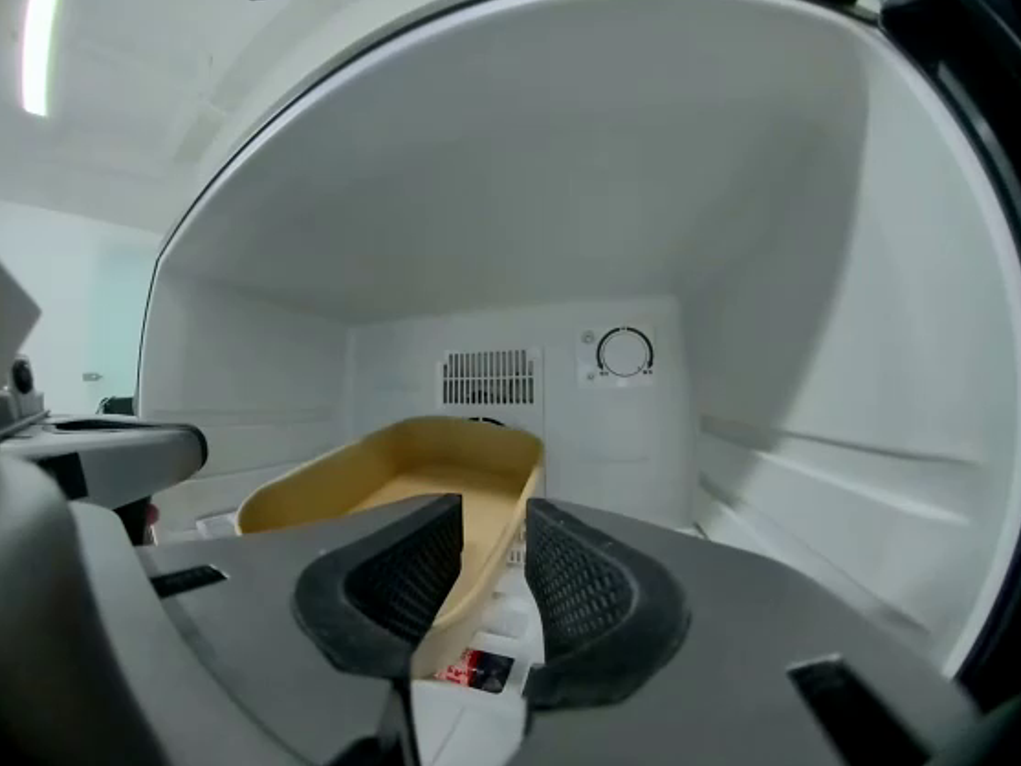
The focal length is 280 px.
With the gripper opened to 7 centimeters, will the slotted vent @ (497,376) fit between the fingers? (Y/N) Y
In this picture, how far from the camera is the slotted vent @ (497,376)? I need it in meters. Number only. 0.253
